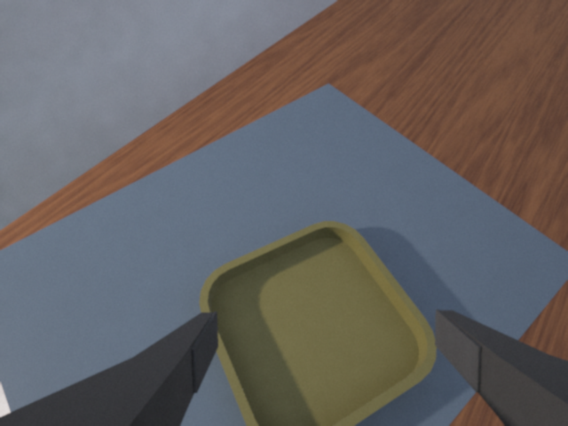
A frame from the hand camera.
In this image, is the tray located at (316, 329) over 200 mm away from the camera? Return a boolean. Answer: True
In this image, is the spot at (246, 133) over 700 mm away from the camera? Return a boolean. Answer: False
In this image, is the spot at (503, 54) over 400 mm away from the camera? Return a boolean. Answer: True
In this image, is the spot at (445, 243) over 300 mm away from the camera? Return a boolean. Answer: True
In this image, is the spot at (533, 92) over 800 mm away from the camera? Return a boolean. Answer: False
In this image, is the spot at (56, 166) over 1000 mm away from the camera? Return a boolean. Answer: False
